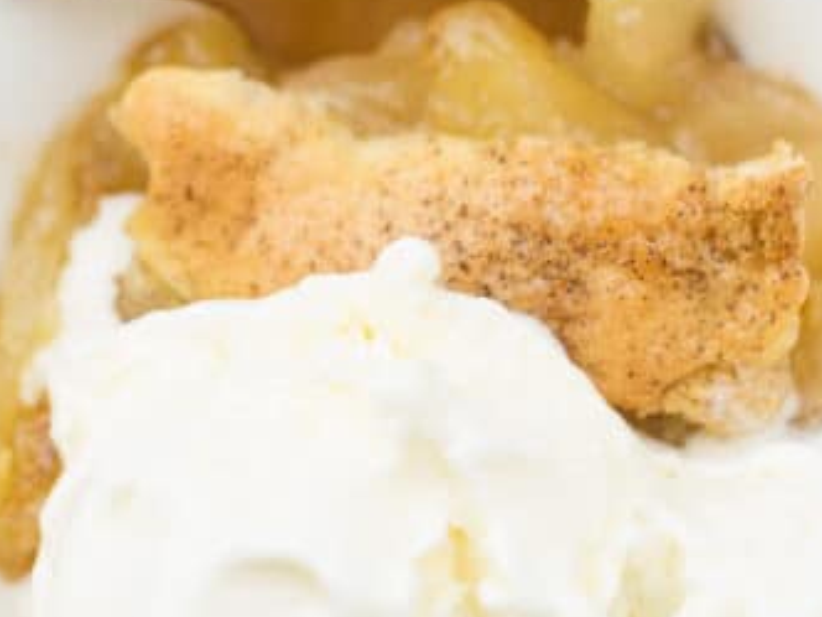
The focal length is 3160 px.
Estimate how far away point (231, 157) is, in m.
0.330
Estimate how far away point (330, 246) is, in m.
0.324
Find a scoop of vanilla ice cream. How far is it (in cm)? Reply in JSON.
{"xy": [444, 573], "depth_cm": 30.3}
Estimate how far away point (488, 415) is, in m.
0.306
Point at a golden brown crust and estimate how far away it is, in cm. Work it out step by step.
Location: (496, 234)
Endpoints: (125, 135), (798, 303)
Span in pixels = √((798 - 125)² + (303 - 135)²) = 694 px
Real span ≈ 7.0 cm
Distance = focal length · real span / span in pixels = 3160 · 7.0 / 694 = 31.9 cm
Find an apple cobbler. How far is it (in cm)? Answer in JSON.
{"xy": [511, 211], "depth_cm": 31.9}
